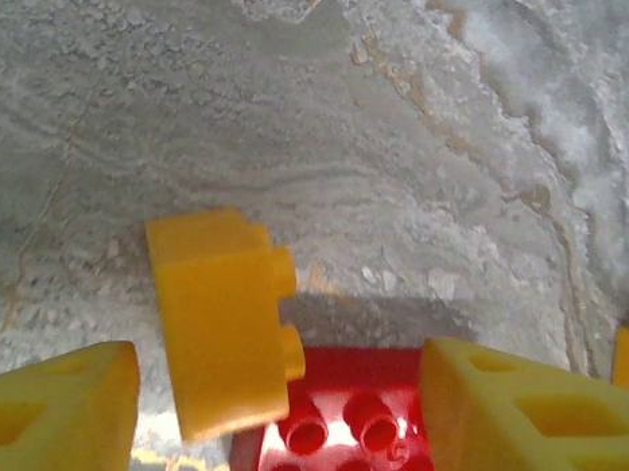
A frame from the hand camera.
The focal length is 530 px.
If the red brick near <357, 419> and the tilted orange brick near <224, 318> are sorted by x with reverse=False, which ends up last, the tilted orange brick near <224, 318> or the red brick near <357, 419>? The red brick.
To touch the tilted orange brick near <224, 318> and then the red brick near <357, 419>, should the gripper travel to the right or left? Right.
